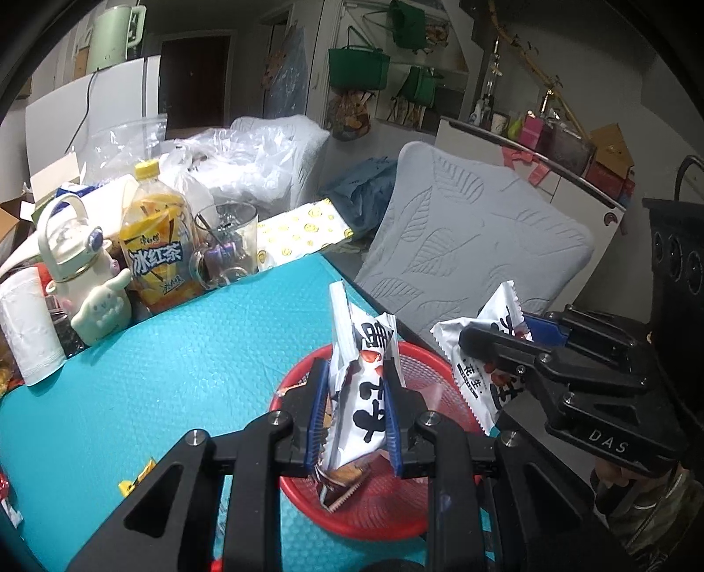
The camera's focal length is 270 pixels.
teal mat (x, y): (154, 374)
greater camera distance (the yellow iced-tea bottle @ (156, 247), the surface at (316, 429)): the yellow iced-tea bottle @ (156, 247)
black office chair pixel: not in this picture
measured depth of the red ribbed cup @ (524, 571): red ribbed cup not found
